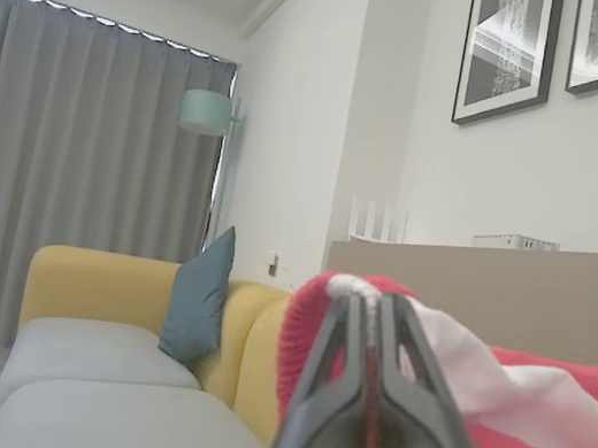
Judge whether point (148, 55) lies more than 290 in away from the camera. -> no
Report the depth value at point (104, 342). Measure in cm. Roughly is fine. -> 211 cm
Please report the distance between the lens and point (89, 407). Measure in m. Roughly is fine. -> 1.32 m
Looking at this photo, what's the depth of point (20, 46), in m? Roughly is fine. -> 3.58 m
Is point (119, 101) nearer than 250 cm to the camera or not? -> no
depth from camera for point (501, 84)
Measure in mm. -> 1713 mm
